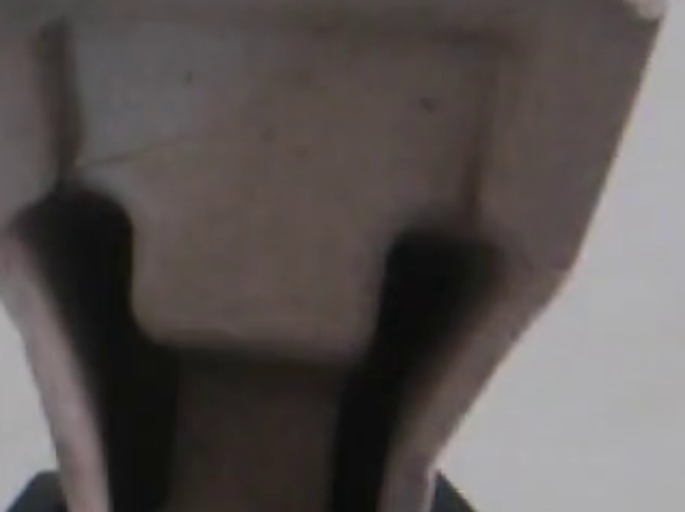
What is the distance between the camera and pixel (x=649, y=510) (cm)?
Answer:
33.2
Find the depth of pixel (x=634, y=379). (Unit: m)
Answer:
0.336
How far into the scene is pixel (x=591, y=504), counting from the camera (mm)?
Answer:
329
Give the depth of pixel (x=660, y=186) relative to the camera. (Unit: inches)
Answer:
13.5
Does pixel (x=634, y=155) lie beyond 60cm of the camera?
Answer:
No.
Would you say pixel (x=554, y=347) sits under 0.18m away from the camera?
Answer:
No.
